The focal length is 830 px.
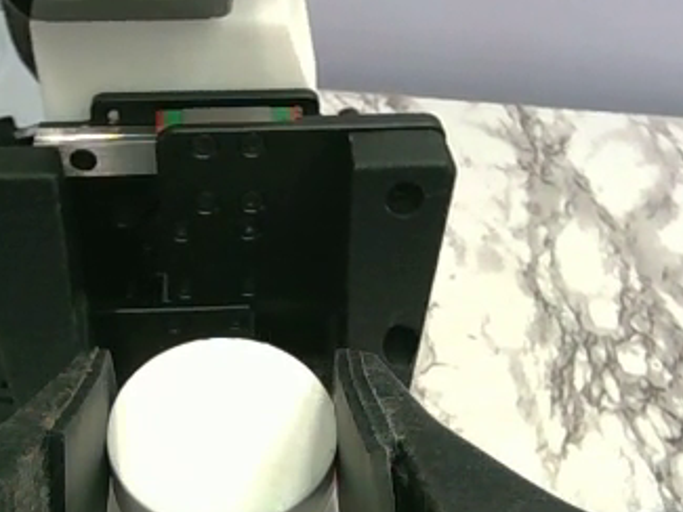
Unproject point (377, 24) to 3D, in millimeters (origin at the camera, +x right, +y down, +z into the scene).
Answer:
(31, -212, 765)

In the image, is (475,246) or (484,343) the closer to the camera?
(484,343)

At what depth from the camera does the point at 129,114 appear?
178 mm

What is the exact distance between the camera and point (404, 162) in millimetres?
167

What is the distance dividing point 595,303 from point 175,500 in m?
0.558

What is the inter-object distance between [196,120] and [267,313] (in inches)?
2.14

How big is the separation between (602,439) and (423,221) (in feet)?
1.421

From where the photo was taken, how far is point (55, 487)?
9.2cm

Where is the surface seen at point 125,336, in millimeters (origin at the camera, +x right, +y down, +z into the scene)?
(-54, 20, 200)

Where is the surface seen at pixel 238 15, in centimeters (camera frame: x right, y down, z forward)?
(-2.2, -5.0, 17.1)

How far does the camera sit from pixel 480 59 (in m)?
0.808

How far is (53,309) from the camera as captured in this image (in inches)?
6.55

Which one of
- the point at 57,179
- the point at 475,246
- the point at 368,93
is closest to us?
the point at 57,179

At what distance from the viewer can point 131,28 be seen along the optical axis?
16.9 cm

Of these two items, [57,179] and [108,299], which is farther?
[108,299]

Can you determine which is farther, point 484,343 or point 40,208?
point 484,343

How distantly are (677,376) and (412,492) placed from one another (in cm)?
57.4

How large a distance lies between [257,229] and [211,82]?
3.4 centimetres

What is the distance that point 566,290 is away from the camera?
64.3 cm

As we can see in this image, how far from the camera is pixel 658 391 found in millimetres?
595

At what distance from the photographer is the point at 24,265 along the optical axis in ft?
0.532

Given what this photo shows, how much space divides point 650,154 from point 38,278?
0.713m

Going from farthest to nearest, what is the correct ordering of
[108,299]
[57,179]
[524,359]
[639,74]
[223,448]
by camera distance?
[639,74]
[524,359]
[108,299]
[57,179]
[223,448]
